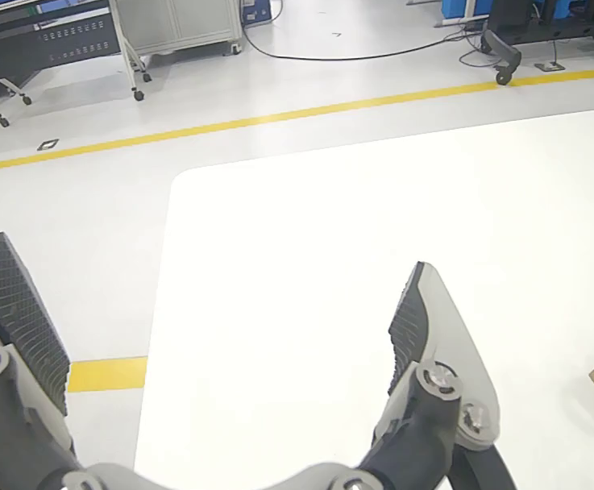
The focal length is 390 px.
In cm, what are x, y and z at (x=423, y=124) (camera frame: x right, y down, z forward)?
(59.1, -56.8, 194.2)

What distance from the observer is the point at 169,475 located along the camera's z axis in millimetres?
253

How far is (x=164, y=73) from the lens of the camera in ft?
9.210

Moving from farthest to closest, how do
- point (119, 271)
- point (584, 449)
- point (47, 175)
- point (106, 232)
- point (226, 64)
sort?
point (226, 64), point (47, 175), point (106, 232), point (119, 271), point (584, 449)

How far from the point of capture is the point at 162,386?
298mm

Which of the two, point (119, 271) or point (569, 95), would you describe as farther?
point (569, 95)

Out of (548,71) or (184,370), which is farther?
(548,71)

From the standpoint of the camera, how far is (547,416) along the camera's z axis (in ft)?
0.924

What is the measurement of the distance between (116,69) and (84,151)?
1370 mm

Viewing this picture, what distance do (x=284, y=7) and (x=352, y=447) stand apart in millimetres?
4253

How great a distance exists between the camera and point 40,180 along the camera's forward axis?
1.884 meters

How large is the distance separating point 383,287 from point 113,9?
2.735 m

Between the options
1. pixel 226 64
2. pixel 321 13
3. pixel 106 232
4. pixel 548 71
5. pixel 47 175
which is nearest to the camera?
pixel 106 232

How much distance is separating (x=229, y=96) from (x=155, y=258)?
139.5 cm

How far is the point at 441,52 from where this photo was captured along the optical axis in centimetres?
254.3

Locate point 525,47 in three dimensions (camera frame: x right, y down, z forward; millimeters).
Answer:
(1334, -1157, 2453)

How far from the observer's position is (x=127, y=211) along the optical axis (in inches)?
64.24

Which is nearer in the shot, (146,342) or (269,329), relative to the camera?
(269,329)

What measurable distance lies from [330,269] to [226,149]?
1674 millimetres

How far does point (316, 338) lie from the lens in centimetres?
32.7

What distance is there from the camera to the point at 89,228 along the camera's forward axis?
1560mm

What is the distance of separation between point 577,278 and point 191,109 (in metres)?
2.308

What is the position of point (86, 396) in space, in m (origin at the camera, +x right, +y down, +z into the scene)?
(-0.599, 0.440, 1.013)
